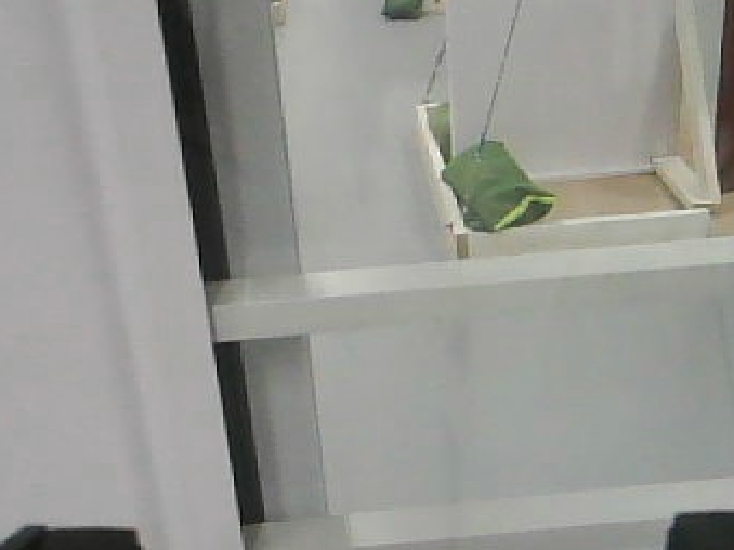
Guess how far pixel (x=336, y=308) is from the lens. About 27.1 centimeters.
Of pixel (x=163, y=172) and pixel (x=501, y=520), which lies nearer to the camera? Pixel (x=163, y=172).
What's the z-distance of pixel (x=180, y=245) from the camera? Its depth is about 24.2 centimeters.
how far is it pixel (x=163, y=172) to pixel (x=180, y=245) Just about 1.7 centimeters.
